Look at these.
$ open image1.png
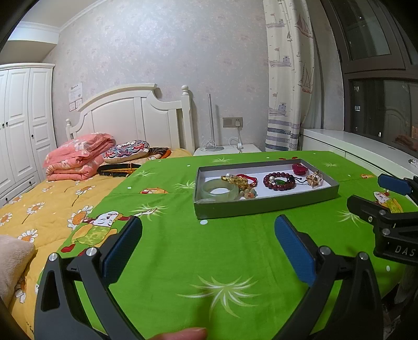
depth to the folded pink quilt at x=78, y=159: 92.7 cm
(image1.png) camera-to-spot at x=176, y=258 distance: 18.3 cm
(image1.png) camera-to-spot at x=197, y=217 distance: 25.5 cm
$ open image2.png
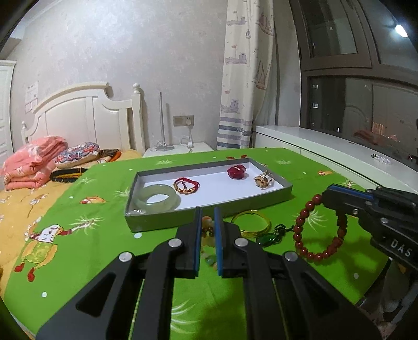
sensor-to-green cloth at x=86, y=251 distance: 15.9 cm
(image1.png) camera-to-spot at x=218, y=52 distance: 109.6 cm
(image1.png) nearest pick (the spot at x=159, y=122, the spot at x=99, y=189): The spot at x=99, y=189
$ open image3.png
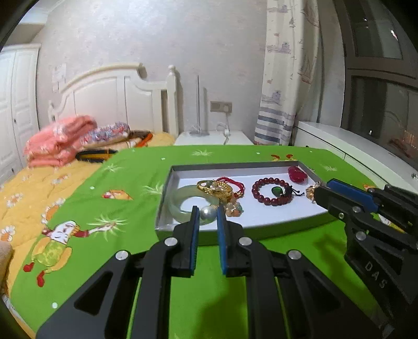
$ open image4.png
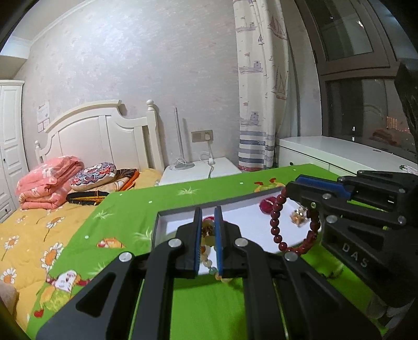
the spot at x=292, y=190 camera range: 12.7 cm
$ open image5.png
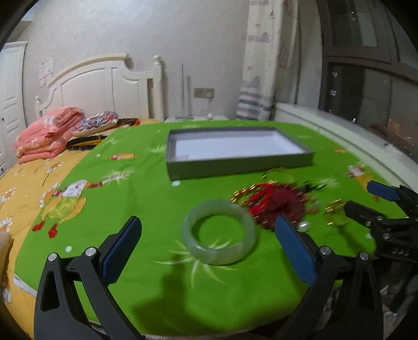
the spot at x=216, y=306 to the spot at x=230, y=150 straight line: 29.5 cm
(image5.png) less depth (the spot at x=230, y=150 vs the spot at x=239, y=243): The spot at x=239, y=243
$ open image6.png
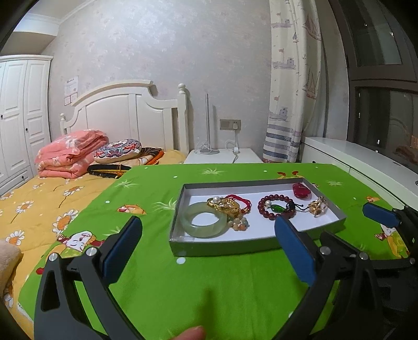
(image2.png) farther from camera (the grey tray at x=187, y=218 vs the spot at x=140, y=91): The spot at x=140, y=91
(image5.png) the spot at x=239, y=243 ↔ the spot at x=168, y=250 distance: 7.0 cm
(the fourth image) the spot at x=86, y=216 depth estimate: 64.3 cm
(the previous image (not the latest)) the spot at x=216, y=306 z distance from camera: 9.6 cm
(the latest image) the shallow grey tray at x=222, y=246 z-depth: 18.9 cm
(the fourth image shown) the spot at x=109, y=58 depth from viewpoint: 94.4 cm
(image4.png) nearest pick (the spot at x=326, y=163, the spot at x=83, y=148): The spot at x=326, y=163
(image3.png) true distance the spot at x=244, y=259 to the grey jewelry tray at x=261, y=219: 16.1 cm
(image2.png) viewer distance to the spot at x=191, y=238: 8.5 cm
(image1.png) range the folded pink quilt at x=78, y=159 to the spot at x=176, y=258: 121.8 cm
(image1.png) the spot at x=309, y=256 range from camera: 6.2 cm
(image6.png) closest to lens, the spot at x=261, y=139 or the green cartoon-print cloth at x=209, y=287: The green cartoon-print cloth at x=209, y=287
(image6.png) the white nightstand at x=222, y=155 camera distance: 115.0 cm
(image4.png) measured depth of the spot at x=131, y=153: 121.0 cm
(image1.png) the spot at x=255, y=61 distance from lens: 111.2 cm
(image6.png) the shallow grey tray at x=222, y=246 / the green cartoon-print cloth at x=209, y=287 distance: 5.7 cm
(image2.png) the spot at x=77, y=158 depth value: 75.1 cm
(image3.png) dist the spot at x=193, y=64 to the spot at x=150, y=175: 108.4 cm
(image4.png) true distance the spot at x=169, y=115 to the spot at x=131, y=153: 43.9 cm
